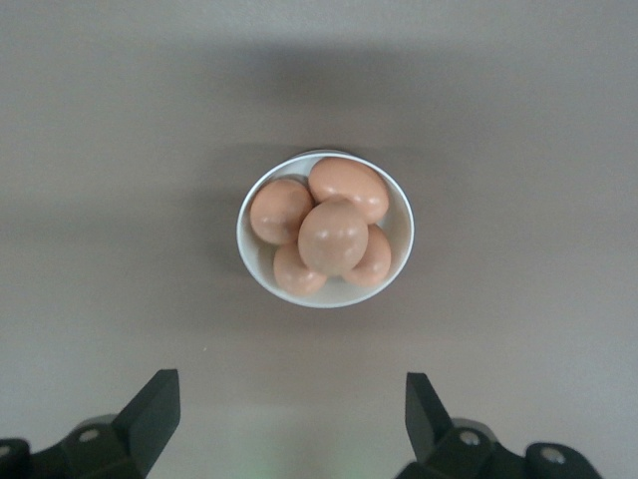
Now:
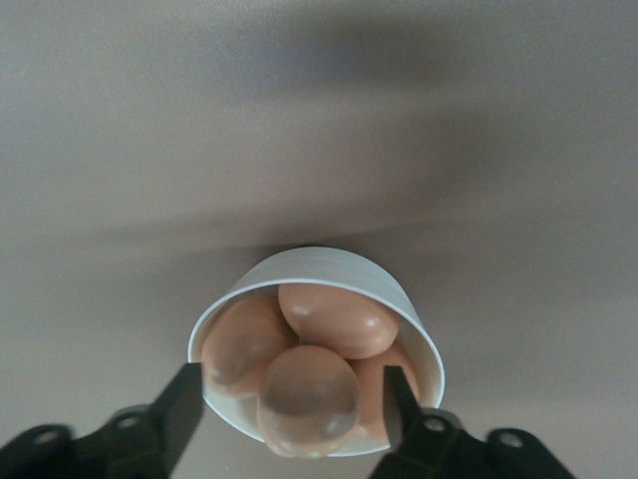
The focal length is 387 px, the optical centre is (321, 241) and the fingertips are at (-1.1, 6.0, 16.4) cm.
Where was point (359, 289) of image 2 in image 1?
[374, 168]
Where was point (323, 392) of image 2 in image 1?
[351, 233]
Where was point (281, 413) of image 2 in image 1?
[318, 248]
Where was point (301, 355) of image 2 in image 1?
[332, 206]
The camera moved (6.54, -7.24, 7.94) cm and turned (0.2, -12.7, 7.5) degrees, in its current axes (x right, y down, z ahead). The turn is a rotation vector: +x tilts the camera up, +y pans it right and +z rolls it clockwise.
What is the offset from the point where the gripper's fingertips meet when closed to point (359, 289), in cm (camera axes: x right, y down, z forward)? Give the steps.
In image 1: (374, 168)
Lens distortion: small
Corrected for the turn = (374, 168) rotated by (-0.2, 12.7, -7.5) degrees = (455, 153)
Disparity in y = 153 − 289 = -136 px
Pixels from centre = 153 − 241 = -88 px
Depth = (focal length × move down − pixels from centre × move ahead) / disparity = (387 × (-7.24) − (-88) × 7.94) / (-136) = (-2801.88 − (-698.72)) / (-136) = -2103.16 / (-136) = 15.5 cm
Right of the camera = (x − centre x) × depth / focal length = (359 − 321) × 15.5 / 387 = 1.5 cm
Down from the camera = (y − centre y) × depth / focal length = (289 − 241) × 15.5 / 387 = 1.9 cm
From the fingertips = (right, down, depth) − fingertips = (1.5, 1.9, 15.5) − (-1.1, 6.0, 16.4) = (2.6, -4.1, -0.9) cm
Between the fingers? no
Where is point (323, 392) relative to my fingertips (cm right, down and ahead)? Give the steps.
In image 1: (351, 233)
Lens distortion: small
Corrected for the turn = (351, 233) rotated by (-0.2, 12.7, -7.5) degrees = (439, 224)
Disparity in y = 224 − 392 = -168 px
Pixels from centre = 224 − 241 = -17 px
Depth = (focal length × move down − pixels from centre × move ahead) / disparity = (387 × (-7.24) − (-17) × 7.94) / (-168) = (-2801.88 − (-134.98)) / (-168) = -2666.9 / (-168) = 15.9 cm
Right of the camera = (x − centre x) × depth / focal length = (323 − 321) × 15.9 / 387 = 0.1 cm
Down from the camera = (y − centre y) × depth / focal length = (392 − 241) × 15.9 / 387 = 6.2 cm
From the fingertips = (right, down, depth) − fingertips = (0.1, 6.2, 15.9) − (-1.1, 6.0, 16.4) = (1.2, 0.2, -0.5) cm
Between the fingers? yes
